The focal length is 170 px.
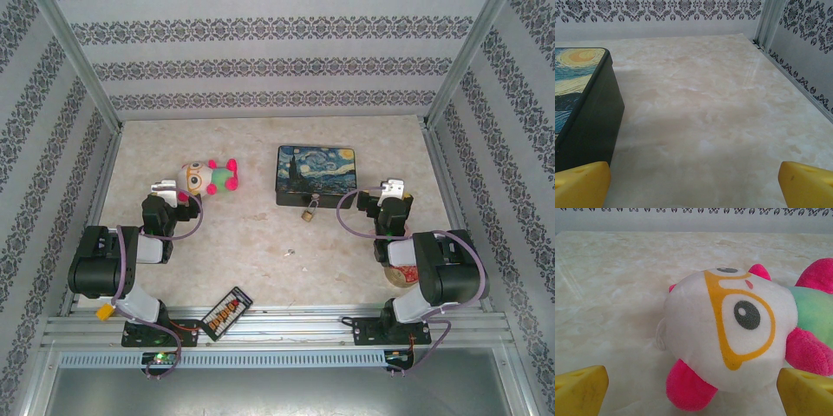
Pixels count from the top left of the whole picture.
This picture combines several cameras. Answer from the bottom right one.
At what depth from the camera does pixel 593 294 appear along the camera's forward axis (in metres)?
0.240

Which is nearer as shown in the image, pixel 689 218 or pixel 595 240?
pixel 595 240

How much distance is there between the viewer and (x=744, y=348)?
11.0 cm

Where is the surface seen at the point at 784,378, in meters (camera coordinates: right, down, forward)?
(0.048, 0.034, 0.088)

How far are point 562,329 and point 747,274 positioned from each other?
0.697 ft

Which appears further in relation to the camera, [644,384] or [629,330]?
[629,330]

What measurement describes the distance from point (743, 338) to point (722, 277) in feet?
0.170

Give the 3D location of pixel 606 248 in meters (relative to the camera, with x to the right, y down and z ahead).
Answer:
(-0.167, -0.128, 0.334)

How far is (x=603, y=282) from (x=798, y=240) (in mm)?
420

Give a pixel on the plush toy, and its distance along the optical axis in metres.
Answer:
(728, 333), 0.112 metres

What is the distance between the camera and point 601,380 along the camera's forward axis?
8.9 centimetres

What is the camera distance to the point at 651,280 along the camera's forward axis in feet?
0.877

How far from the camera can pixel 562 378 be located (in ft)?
0.246

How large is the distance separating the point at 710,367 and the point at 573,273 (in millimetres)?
278

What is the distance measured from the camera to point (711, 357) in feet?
0.366

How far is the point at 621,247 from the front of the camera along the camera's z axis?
337 mm

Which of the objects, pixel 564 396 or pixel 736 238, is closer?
pixel 564 396

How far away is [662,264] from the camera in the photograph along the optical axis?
0.982ft
